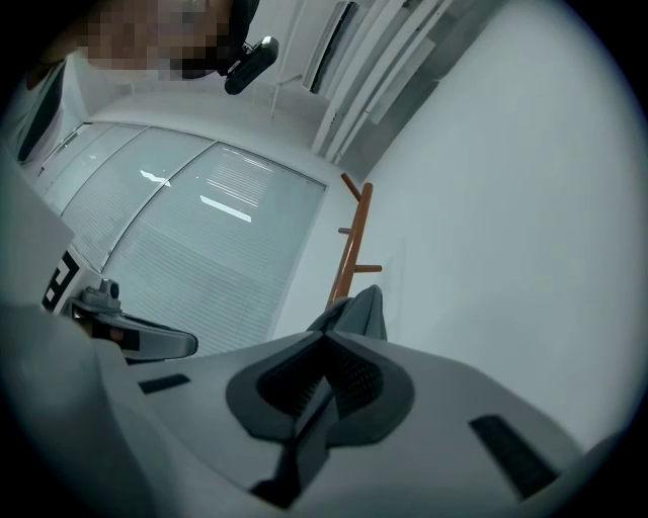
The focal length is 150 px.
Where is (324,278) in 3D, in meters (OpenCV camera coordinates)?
(0.001, 0.137, 0.969)

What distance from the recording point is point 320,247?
41.63 inches

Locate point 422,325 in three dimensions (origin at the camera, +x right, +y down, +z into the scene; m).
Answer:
(0.252, 0.175, 0.334)

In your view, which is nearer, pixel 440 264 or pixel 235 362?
pixel 235 362

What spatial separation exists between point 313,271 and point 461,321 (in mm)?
809

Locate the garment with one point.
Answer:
[360,312]

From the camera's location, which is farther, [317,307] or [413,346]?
[317,307]

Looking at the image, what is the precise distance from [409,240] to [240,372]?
618 millimetres

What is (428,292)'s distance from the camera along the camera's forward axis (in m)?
0.364

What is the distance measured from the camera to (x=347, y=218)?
1.261 metres

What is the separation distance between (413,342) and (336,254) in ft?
2.600

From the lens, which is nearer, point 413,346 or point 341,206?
point 413,346

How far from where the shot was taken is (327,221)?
1.171 meters

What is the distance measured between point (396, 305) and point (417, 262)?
15.6 centimetres

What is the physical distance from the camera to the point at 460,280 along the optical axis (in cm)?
28.7

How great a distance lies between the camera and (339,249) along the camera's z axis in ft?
3.608

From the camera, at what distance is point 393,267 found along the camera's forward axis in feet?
1.853

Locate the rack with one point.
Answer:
(351, 253)

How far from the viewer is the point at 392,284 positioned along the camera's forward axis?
0.527 m
